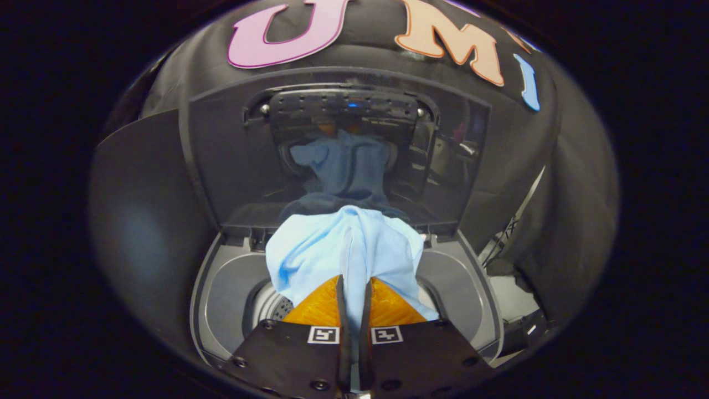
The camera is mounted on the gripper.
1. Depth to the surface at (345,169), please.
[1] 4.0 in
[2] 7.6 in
2
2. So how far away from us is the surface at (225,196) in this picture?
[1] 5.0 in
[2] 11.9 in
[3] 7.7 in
3
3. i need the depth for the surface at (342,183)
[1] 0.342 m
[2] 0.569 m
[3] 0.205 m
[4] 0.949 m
3
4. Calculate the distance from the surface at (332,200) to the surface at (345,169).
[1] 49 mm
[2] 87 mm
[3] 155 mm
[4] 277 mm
1
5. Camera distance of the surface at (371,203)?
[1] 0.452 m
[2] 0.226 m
2
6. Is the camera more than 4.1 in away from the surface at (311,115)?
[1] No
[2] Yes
2
